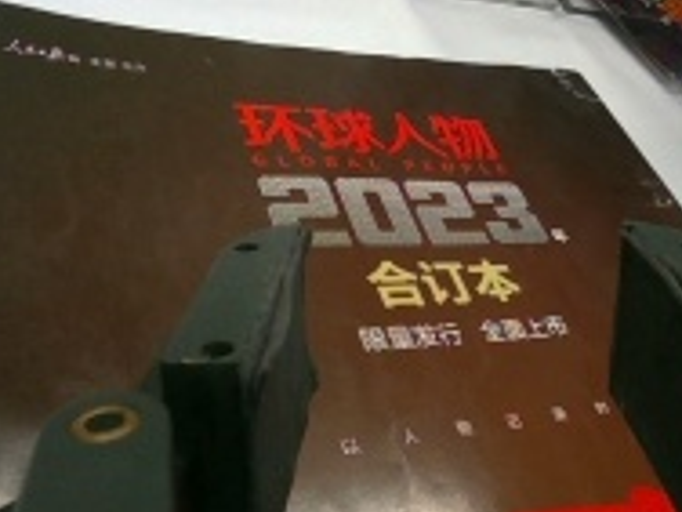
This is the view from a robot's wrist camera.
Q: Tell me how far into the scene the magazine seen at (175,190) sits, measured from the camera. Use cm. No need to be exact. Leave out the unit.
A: 18
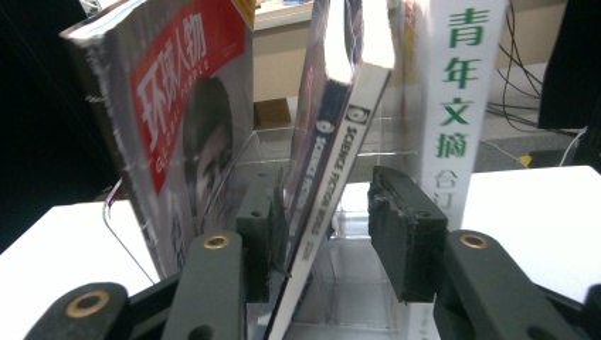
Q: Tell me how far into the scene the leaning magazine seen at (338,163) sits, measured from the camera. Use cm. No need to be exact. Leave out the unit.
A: 8
